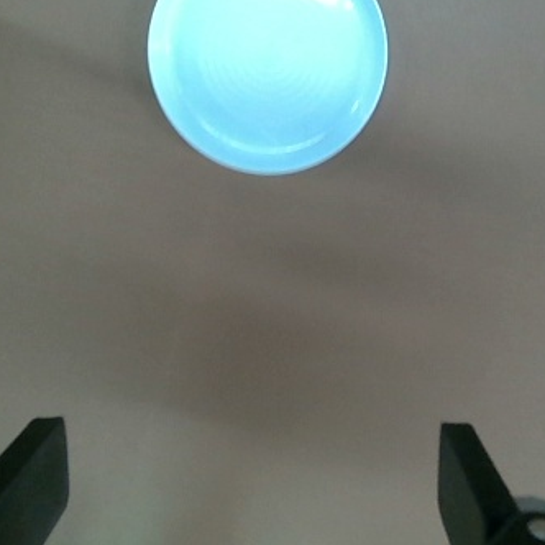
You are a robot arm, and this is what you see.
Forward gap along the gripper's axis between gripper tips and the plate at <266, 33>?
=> Approximately 13.9 inches.
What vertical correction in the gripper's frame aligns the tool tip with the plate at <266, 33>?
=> Up: 6.1 inches.
